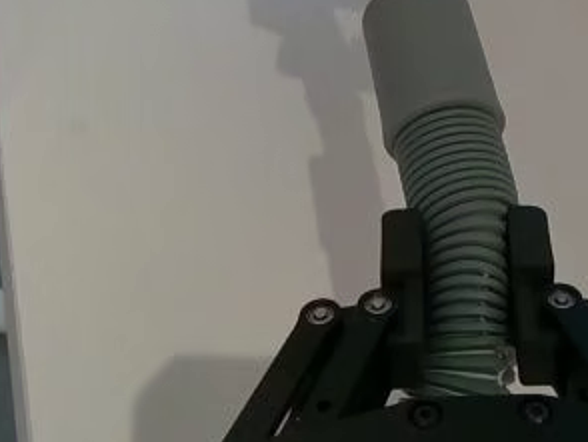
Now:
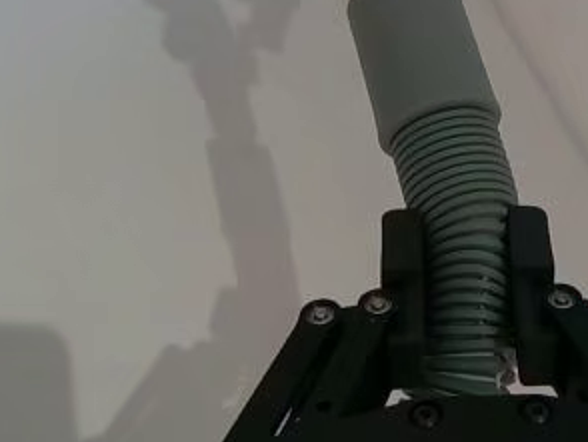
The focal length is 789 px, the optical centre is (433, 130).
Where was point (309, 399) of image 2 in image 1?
on the gripper
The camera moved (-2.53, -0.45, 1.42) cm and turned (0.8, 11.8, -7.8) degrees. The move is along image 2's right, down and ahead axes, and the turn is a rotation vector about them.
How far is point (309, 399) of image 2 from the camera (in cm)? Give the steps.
Match in image 1: it moves with the camera, so can't triangulate
Estimated depth ≈ 13.9 cm
